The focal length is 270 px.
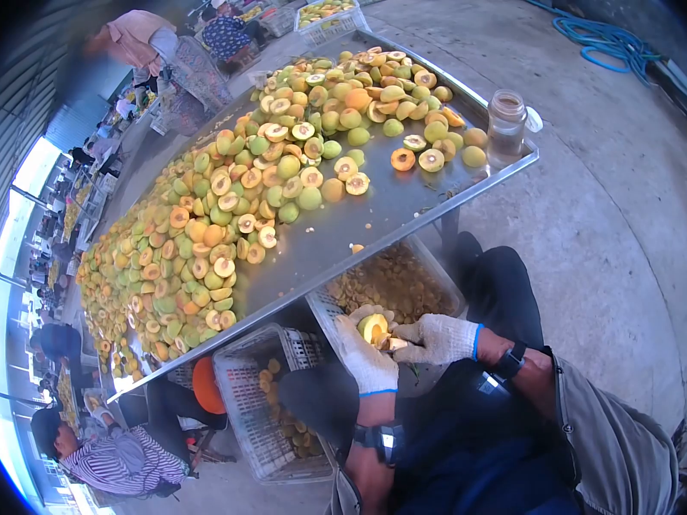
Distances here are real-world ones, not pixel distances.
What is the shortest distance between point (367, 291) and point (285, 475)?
75.3 centimetres

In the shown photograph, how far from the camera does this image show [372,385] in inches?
14.37

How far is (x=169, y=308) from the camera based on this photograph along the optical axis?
0.699 meters

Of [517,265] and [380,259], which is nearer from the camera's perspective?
[517,265]

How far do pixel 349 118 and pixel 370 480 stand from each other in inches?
32.55

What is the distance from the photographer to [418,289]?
2.693 feet

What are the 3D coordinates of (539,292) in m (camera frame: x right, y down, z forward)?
(0.723, 0.125, 0.778)

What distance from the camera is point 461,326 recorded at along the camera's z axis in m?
0.381

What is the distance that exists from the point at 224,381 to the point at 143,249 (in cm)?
55.9

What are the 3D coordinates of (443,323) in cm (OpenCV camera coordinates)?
(16.0, 10.6, 39.4)

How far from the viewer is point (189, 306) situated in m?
0.700

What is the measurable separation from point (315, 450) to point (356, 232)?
34.84 inches

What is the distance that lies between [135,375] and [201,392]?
14.38 inches

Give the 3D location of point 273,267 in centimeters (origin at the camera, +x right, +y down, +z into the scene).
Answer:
(-19.4, 2.8, 72.2)

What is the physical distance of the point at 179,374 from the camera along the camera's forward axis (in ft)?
3.380

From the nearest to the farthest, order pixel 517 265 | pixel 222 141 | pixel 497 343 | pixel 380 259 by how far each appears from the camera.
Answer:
pixel 497 343
pixel 517 265
pixel 222 141
pixel 380 259

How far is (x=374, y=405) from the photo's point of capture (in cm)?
35.9

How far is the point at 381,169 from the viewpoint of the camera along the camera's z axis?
0.678m

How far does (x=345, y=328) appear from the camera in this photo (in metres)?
0.401

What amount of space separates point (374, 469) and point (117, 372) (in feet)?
4.815

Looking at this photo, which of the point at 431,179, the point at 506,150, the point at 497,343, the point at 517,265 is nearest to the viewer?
the point at 497,343

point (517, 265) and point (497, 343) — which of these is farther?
point (517, 265)

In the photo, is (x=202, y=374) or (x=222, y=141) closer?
(x=222, y=141)
